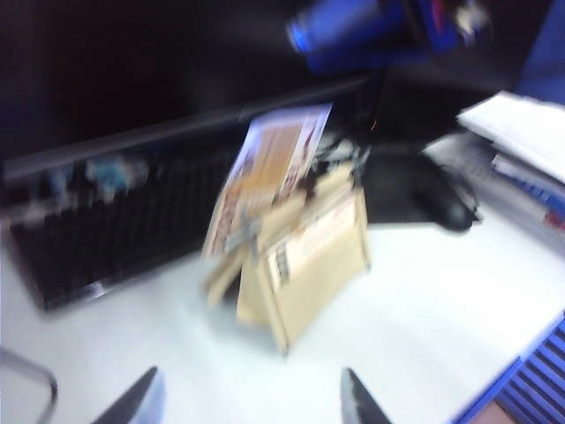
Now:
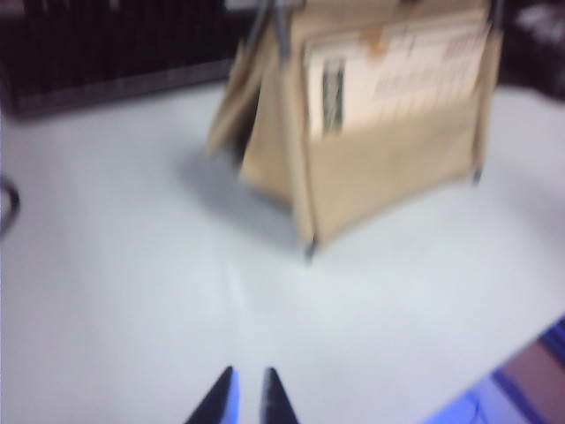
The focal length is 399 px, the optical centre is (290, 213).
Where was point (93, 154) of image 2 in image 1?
[104, 338]
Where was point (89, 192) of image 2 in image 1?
[104, 374]
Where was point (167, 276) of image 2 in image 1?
out of view
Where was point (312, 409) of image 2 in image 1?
out of view
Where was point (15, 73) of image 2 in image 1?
[44, 282]
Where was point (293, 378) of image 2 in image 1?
out of view
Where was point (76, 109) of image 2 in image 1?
[88, 299]
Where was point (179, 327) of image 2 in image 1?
out of view
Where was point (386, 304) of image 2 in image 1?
out of view
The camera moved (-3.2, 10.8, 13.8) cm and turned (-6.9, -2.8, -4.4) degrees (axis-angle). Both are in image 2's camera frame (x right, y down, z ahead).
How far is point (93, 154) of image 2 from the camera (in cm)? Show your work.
Match in image 1: (104, 338)
Lens distortion: small
Without the rotation = (104, 338) rotated by (6.9, 2.8, 4.4) degrees = (125, 272)
Shift in y = 272 - 154 = 118 px
Pixels from centre = 272 - 213 = 59 px
Depth = (focal length · move down - pixels from centre · move ahead) / shift = (399 · 10.8 - 59 · 13.8) / 118 = (4309.2 - 814.2) / 118 = 3495 / 118 = 29.6 cm
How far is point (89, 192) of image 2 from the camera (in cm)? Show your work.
Match in image 1: (104, 374)
Lens distortion: small
Without the rotation = (104, 374) rotated by (6.9, 2.8, 4.4) degrees = (124, 305)
Shift in y = 305 - 192 = 113 px
Pixels from centre = 305 - 213 = 92 px
Depth = (focal length · move down - pixels from centre · move ahead) / shift = (399 · 10.8 - 92 · 13.8) / 113 = (4309.2 - 1269.6) / 113 = 3039.6 / 113 = 26.9 cm
